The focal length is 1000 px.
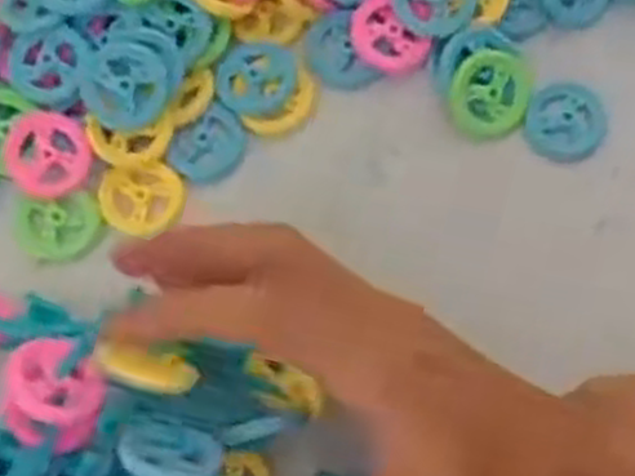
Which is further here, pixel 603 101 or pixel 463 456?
pixel 603 101

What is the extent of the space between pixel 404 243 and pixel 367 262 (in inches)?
0.60

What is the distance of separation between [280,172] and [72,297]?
8.9 cm

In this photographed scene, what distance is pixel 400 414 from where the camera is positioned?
27.3 cm

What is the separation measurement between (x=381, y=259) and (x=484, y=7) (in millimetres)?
101

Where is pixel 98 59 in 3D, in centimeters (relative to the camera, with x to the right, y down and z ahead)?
(-7.6, -6.1, 34.6)

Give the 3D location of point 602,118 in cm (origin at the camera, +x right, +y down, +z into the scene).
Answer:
(10.4, -4.3, 38.2)

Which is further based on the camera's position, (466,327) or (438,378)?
(466,327)

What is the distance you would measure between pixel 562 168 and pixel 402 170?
58mm

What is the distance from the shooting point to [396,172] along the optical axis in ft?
1.230

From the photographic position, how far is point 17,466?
0.961 feet

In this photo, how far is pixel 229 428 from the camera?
0.990 ft

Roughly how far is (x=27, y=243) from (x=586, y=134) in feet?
0.677

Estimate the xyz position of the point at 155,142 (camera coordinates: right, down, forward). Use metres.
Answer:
(-0.058, -0.034, 0.359)

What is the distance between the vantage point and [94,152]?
1.154 ft

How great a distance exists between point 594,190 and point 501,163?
35 millimetres

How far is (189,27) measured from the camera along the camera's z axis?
36.0cm

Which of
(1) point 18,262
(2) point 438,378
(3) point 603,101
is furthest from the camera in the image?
(3) point 603,101

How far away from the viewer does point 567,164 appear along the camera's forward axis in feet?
1.245

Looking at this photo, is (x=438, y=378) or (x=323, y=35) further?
(x=323, y=35)

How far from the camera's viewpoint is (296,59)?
0.374 metres

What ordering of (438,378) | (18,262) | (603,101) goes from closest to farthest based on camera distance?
(438,378) → (18,262) → (603,101)

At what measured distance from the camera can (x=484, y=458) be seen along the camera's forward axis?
0.919ft
